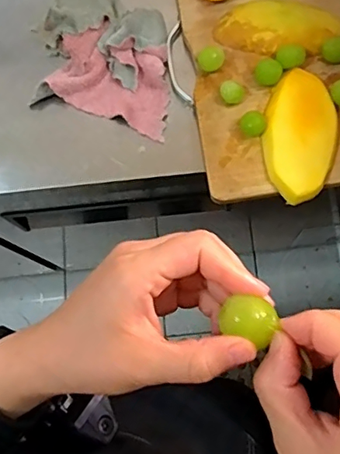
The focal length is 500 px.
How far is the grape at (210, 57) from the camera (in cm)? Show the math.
Edges: (195, 59), (225, 59)
Real span ≈ 3.4 cm
Span in the image = 225 - 195 = 30 px
Depth = focal length × real span / span in the image = 500 × 3.4 / 30 = 56.7 cm
